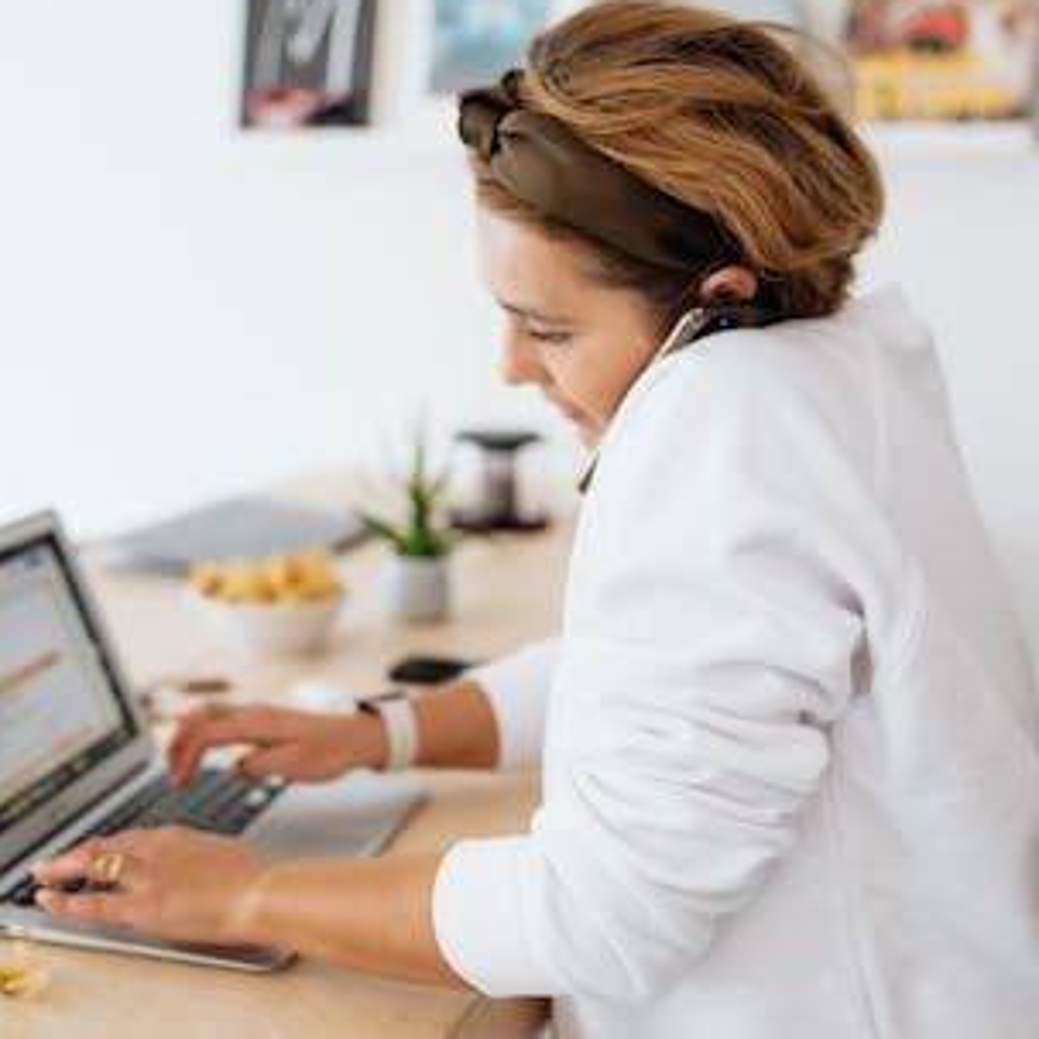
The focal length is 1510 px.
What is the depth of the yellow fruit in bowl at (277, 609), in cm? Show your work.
Opposite edges: (192, 595), (345, 595)
Real span across the view ≈ 16.8 cm
Span in the image = 345 − 192 = 153 px
Distance = focal length × real span ÷ span in the image = 1510 × 16.8 ÷ 153 = 165.8 cm
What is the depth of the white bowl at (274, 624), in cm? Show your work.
Opposite edges: (186, 600), (343, 603)
Real span across the view ≈ 17.2 cm
Span in the image = √((343 − 186)² + (603 − 600)²) = 157 px
Distance = focal length × real span ÷ span in the image = 1510 × 17.2 ÷ 157 = 165.4 cm
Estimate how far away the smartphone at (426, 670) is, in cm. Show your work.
Opposite edges: (390, 666), (474, 666)
Real span across the view ≈ 8.9 cm
Span in the image = 474 − 390 = 84 px
Distance = focal length × real span ÷ span in the image = 1510 × 8.9 ÷ 84 = 160.0 cm
